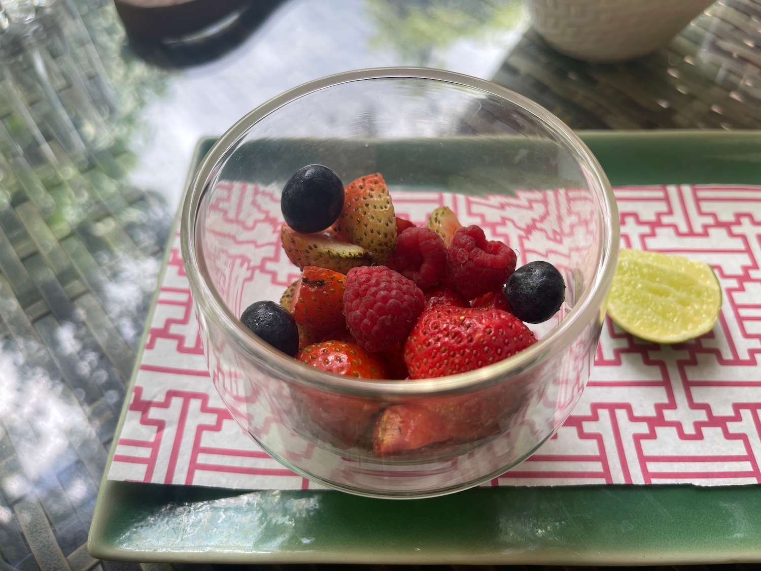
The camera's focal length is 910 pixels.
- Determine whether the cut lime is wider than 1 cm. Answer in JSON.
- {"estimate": true}
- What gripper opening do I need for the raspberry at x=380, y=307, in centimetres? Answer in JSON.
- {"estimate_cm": 2.0}
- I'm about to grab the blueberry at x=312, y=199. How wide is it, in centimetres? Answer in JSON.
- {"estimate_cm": 1.6}
